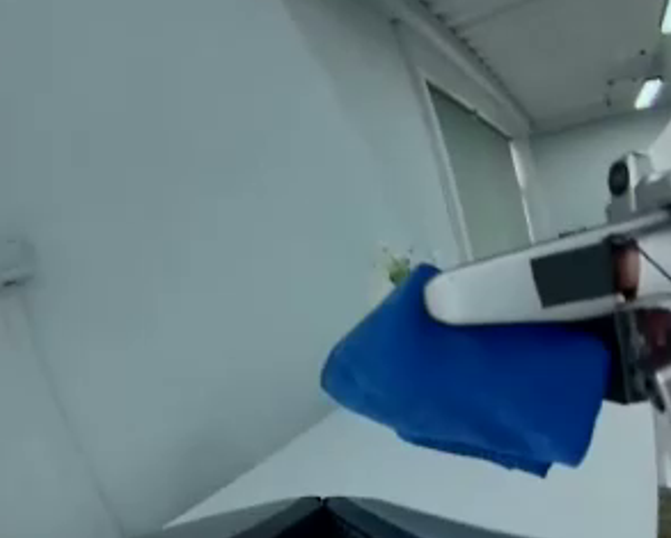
[request] hey which is further back, pixel (314, 161) or pixel (214, 388)
Reply in plain English.
[reply] pixel (314, 161)
[request] Which is nearer to us in this shot, pixel (511, 149) or pixel (562, 53)? Reply in plain English.
[reply] Should be pixel (562, 53).
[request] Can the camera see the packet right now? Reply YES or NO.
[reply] NO.
